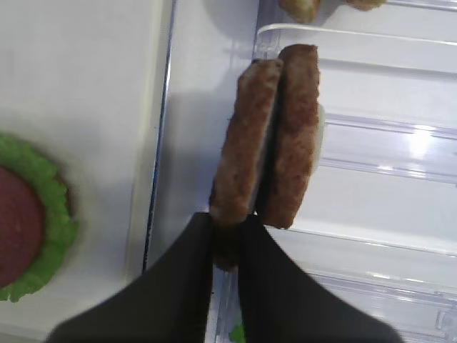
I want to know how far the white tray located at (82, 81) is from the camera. 24 centimetres
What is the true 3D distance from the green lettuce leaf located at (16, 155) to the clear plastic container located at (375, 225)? 24 centimetres
